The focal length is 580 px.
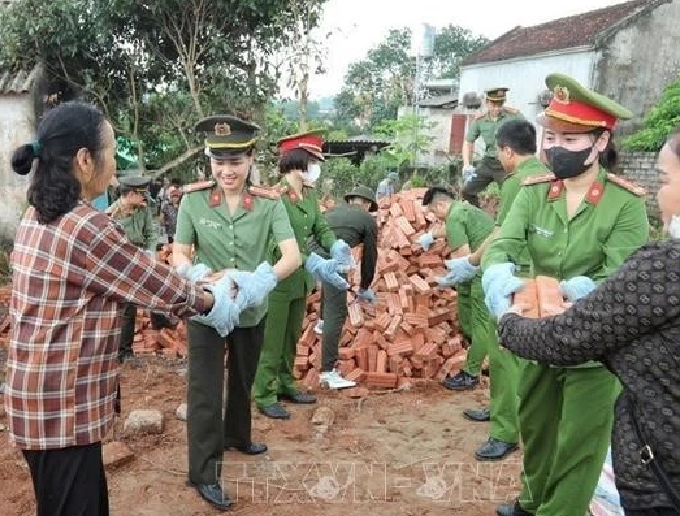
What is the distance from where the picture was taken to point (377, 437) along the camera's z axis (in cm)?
436

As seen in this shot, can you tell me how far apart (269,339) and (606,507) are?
8.69ft

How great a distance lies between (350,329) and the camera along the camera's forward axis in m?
6.10

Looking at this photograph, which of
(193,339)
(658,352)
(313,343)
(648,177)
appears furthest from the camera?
(648,177)

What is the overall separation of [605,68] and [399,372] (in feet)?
43.1

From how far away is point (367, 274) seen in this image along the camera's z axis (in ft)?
18.6

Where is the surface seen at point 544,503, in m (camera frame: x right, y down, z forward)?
(0.93, 1.12, 2.56)

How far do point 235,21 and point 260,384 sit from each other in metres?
8.03

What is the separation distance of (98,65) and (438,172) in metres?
9.14

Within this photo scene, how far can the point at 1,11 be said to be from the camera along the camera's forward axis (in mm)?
10428

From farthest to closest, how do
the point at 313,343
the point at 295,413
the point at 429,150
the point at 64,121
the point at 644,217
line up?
the point at 429,150 > the point at 313,343 > the point at 295,413 > the point at 644,217 > the point at 64,121

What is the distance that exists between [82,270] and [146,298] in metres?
0.24

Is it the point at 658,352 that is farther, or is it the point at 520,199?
the point at 520,199

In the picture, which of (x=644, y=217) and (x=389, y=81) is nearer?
(x=644, y=217)

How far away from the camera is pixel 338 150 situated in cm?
2438

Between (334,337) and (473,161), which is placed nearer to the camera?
(334,337)

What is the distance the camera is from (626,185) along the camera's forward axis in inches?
103

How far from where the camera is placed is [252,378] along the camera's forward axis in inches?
144

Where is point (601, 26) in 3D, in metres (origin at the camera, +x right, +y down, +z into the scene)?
(7.28, -6.44, 15.88)

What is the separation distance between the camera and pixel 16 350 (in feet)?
6.92

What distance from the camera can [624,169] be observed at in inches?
571

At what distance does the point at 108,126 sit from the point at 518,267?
2042mm

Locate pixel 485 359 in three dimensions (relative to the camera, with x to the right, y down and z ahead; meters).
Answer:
(1.49, 1.04, 5.82)
